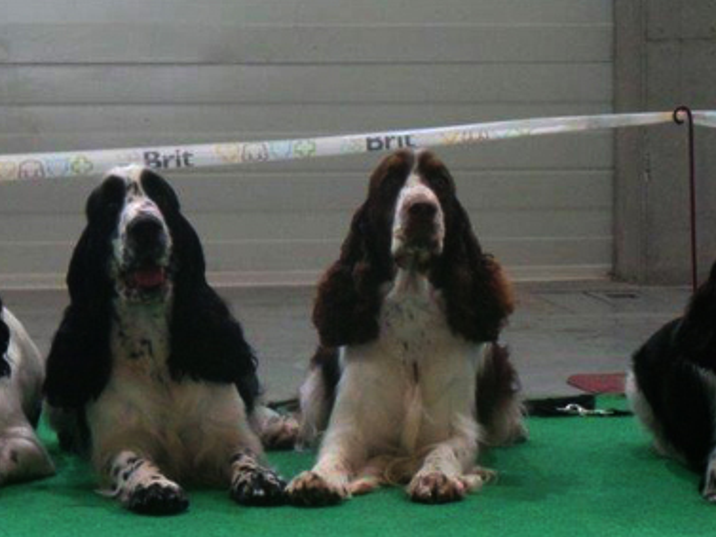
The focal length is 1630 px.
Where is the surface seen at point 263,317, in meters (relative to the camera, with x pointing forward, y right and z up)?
(9.93, -0.58, -0.30)

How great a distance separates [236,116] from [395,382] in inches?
275

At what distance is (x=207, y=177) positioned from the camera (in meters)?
11.9

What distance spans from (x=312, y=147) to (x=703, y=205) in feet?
14.5

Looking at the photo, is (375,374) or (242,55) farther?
(242,55)

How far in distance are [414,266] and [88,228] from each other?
1016 millimetres

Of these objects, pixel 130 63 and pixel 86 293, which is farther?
pixel 130 63

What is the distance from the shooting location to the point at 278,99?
12.0 metres

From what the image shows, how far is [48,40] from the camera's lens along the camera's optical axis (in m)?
11.8

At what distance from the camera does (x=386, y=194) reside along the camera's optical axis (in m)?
5.16

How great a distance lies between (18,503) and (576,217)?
25.9 feet

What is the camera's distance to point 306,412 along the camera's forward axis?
5.67 m

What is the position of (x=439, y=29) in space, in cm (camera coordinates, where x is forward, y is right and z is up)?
(1204, 60, 175)

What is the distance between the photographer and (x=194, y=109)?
39.0 ft

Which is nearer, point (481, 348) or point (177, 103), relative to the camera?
point (481, 348)

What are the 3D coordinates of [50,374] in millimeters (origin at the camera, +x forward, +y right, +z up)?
(5099, -959, -332)

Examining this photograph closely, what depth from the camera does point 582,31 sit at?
39.7 ft

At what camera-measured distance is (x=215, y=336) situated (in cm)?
506

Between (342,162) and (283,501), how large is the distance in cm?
733

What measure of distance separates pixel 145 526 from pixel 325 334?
99 cm

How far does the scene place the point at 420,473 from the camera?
4.89 meters

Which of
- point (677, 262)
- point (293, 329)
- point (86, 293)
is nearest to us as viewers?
point (86, 293)

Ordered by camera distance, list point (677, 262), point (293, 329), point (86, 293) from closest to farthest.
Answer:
1. point (86, 293)
2. point (293, 329)
3. point (677, 262)
